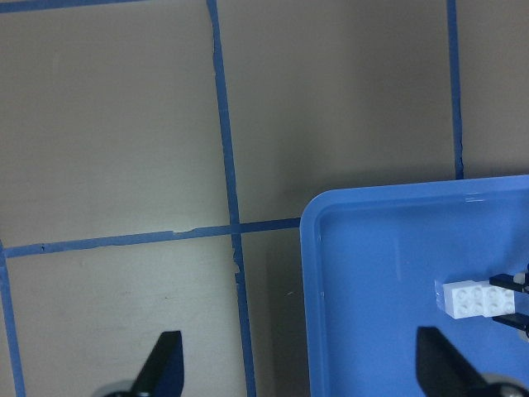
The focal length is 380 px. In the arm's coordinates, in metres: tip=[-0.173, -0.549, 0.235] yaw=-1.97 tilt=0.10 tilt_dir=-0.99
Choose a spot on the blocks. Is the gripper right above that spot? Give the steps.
Blocks: pixel (475, 298)
Spot straight below the gripper: (268, 248)
Gap right in the image ≈ 0.210 m
Gap up in the image ≈ -0.055 m
Image right, in the arm's axes = (cos(yaw), sin(yaw)) = (cos(-1.97), sin(-1.97)) = (-0.389, -0.921)
Image up, in the arm's axes = (-sin(yaw), cos(yaw)) = (0.921, -0.389)
Move = gap right · image right + gap up · image up = 0.210 · (-0.389, -0.921) + (-0.055) · (0.921, -0.389) = (-0.132, -0.172) m
New position = tip + move = (-0.173, -0.549) + (-0.132, -0.172) = (-0.305, -0.721) m
Distance to move = √((-0.132)² + (-0.172)²) = 0.217 m
Lined up (within 0.02 m)? 0.217 ≥ 0.02, so no
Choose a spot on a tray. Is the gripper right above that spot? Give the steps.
Tray: pixel (372, 289)
Spot straight below the gripper: (268, 248)
Gap right in the image ≈ 0.110 m
Gap up in the image ≈ -0.047 m
Image right, in the arm's axes = (cos(yaw), sin(yaw)) = (cos(-1.97), sin(-1.97)) = (-0.389, -0.921)
Image up, in the arm's axes = (-sin(yaw), cos(yaw)) = (0.921, -0.389)
Move = gap right · image right + gap up · image up = 0.110 · (-0.389, -0.921) + (-0.047) · (0.921, -0.389) = (-0.086, -0.083) m
New position = tip + move = (-0.173, -0.549) + (-0.086, -0.083) = (-0.259, -0.632) m
Distance to move = √((-0.086)² + (-0.083)²) = 0.120 m
Lined up (within 0.02 m)? 0.120 ≥ 0.02, so no
